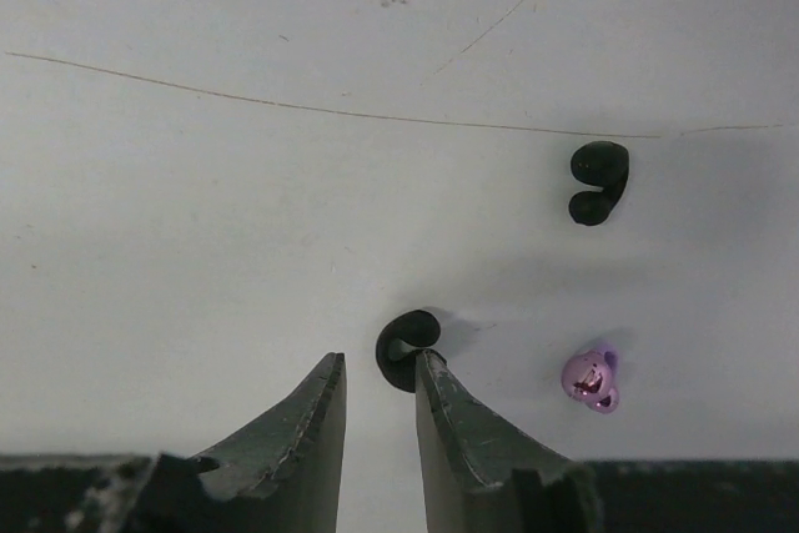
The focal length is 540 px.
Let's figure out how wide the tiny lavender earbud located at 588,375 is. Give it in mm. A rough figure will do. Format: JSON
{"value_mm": 18}
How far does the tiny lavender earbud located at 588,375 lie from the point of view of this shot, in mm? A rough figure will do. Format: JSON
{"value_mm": 199}
